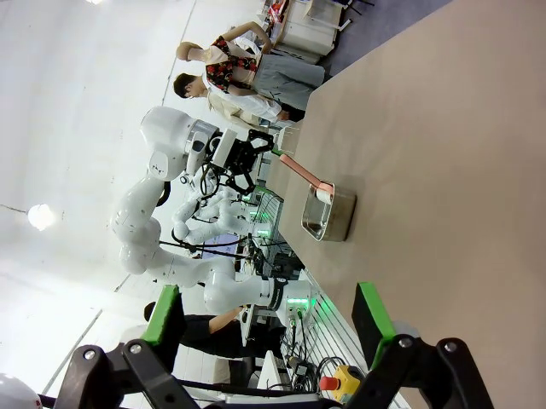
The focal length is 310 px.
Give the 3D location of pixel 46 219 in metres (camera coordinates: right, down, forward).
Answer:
(-3.625, 0.151, 3.968)

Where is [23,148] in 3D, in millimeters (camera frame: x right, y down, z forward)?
(-3953, -966, 3639)

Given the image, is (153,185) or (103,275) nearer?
(153,185)

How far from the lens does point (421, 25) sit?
462 millimetres

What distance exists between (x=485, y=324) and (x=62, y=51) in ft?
17.96

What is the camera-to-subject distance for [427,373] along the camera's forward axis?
0.09 metres

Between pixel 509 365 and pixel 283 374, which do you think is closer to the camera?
pixel 509 365

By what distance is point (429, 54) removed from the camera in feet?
1.43

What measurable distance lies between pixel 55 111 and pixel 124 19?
1.80 meters

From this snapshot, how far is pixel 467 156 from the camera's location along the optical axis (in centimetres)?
33.4

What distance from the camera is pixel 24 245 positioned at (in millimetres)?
3920

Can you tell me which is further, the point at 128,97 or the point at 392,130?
the point at 128,97

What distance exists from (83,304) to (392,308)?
164.20 inches

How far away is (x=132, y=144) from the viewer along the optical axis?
169.04 inches

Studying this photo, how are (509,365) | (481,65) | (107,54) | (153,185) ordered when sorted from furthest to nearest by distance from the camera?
(107,54) > (153,185) > (481,65) > (509,365)

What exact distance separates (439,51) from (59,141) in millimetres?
5059

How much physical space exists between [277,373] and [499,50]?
129.9 cm

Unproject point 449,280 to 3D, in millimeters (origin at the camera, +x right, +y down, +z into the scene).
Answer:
(212, 86, 326)

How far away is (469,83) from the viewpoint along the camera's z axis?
33.7 centimetres

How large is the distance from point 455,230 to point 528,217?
0.358ft

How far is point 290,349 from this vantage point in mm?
1154

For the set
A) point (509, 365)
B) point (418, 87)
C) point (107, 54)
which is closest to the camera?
point (509, 365)

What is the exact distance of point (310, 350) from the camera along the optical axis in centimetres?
102.9
